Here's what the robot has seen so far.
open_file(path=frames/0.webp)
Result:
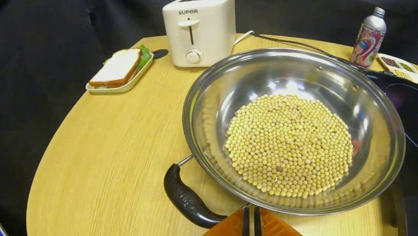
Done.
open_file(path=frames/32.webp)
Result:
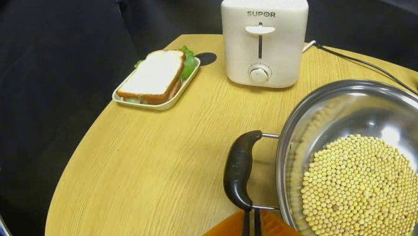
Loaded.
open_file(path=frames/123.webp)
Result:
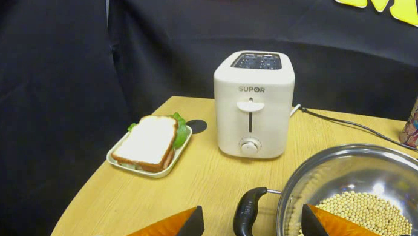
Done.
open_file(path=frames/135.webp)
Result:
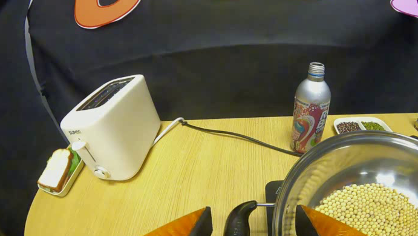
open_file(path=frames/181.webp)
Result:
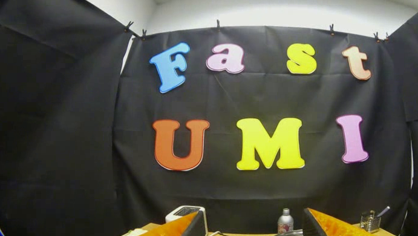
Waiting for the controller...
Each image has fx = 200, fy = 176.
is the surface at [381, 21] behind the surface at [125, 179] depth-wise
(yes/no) yes
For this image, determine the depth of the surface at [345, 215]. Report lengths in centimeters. 68.9 cm
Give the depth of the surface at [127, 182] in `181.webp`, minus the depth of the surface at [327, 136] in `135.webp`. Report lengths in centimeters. 62.8 cm
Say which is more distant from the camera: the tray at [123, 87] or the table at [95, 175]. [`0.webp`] the tray
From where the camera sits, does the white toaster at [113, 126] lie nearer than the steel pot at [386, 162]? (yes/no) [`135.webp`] no
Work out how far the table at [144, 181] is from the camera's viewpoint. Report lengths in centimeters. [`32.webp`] 22.3 cm
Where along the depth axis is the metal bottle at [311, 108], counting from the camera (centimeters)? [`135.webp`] 27.5 cm
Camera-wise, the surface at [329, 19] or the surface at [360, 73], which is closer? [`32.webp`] the surface at [360, 73]
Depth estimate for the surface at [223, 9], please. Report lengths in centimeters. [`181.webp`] 196.7 cm
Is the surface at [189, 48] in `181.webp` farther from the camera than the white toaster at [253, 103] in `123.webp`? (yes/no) yes
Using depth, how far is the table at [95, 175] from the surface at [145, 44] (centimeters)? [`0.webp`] 45.5 cm
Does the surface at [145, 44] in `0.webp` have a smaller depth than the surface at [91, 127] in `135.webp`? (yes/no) no
